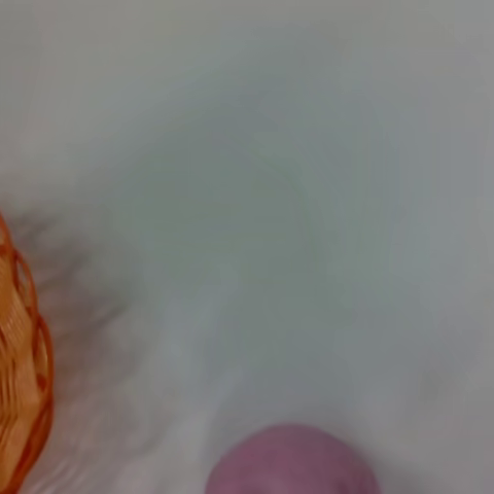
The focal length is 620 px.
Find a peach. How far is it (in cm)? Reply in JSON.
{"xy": [291, 463], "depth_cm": 23.3}
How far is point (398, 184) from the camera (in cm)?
30.2
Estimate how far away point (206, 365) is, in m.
0.27
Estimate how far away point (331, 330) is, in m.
0.27
